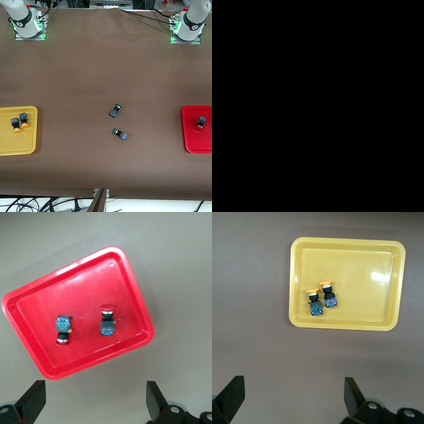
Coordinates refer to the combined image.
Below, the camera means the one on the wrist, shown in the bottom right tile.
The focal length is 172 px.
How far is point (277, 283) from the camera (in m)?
0.541
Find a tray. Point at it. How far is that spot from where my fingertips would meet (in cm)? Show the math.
Where the fingertips would meet: at (295, 380), depth ≈ 16.4 cm
Tray: at (368, 300), depth ≈ 53.9 cm
Forward = object depth − fingertip depth = 53.9 − 16.4 = 37.5 cm
Right of the fingertips ≈ 20.3 cm
Down from the fingertips ≈ -11.7 cm
Distance = √(forward² + right² + down²) = √(37.5² + 20.3² + (-11.7)²) = 44.2 cm
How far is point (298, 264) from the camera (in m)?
0.526
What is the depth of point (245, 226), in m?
0.519
